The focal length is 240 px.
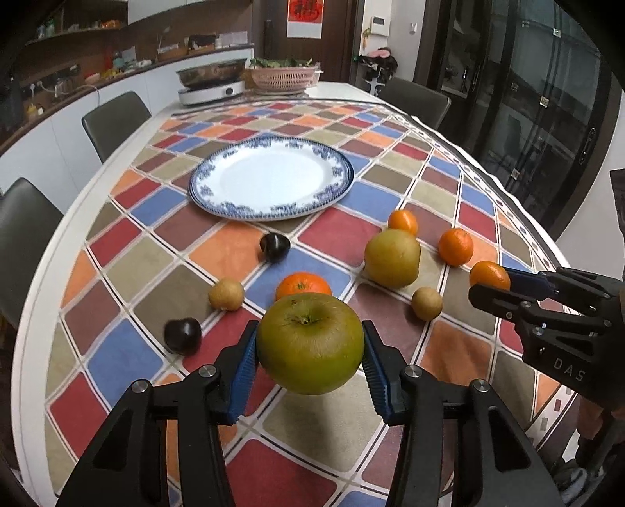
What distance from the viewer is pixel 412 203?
0.29m

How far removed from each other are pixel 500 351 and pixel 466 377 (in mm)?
52

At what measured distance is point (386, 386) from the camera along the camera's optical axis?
71 mm

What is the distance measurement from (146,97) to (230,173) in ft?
6.07

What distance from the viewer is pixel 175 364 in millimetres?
148

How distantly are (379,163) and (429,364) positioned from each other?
0.31m

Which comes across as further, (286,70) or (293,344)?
(286,70)

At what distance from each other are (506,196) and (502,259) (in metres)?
0.23

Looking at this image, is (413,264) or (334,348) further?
(413,264)

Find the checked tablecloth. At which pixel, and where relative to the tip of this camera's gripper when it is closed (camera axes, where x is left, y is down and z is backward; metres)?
(449, 350), offset (-0.115, 0.036, -0.034)

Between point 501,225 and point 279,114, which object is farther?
point 279,114

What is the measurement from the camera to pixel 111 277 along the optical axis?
19.1cm

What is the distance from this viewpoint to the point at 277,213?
0.24 meters

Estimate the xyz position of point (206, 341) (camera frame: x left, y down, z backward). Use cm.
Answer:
(7.7, 5.8, -16.3)

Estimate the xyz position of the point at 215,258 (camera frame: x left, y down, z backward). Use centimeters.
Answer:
(8.8, -0.7, -21.4)

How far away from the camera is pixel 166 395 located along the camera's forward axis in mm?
64

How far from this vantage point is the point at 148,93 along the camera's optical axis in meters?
1.19

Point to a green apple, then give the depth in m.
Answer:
[311, 342], 0.088 m

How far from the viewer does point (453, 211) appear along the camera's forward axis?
287mm
